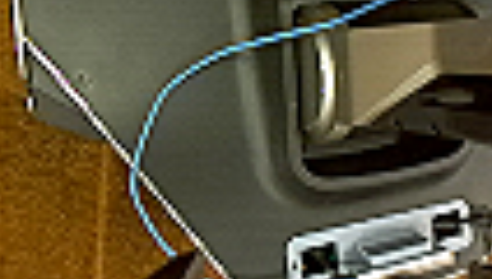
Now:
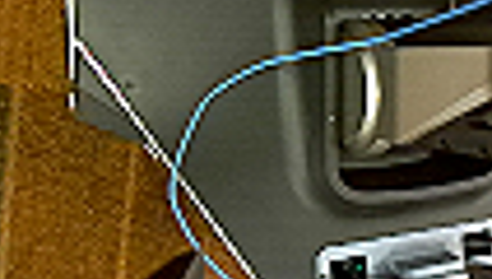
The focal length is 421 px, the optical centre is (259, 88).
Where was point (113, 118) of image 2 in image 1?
[66, 114]
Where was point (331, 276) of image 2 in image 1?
[302, 266]
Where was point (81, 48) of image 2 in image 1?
[29, 45]
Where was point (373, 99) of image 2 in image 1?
[328, 83]
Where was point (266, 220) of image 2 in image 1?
[231, 212]
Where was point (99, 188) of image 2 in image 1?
[71, 191]
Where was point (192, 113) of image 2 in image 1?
[150, 107]
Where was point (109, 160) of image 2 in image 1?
[79, 162]
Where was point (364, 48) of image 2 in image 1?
[319, 32]
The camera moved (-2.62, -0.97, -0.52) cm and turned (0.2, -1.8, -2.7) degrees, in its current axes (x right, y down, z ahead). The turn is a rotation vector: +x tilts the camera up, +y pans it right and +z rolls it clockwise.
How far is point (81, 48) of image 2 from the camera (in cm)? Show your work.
Match in image 1: (29, 45)
Lens distortion: small
Without the rotation = (29, 45) rotated by (-0.2, 1.8, 2.7) degrees = (48, 37)
Disparity in x = 48 - 81 = -33 px
Pixels from centre = 48 - 259 = -211 px
Depth = (focal length * move right - pixels from centre * move ahead) / disparity = (421 * (-2.62) - (-211) * (-0.52)) / (-33) = (-1103.02 - 109.72) / (-33) = -1212.74 / (-33) = 36.7 cm
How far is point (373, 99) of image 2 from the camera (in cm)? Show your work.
Match in image 1: (328, 83)
Lens distortion: small
Without the rotation = (328, 83) rotated by (-0.2, 1.8, 2.7) degrees = (342, 88)
Disparity in x = 342 - 373 = -31 px
Pixels from centre = 342 - 259 = 83 px
Depth = (focal length * move right - pixels from centre * move ahead) / disparity = (421 * (-2.62) - 83 * (-0.52)) / (-31) = (-1103.02 - (-43.16)) / (-31) = -1059.86 / (-31) = 34.2 cm
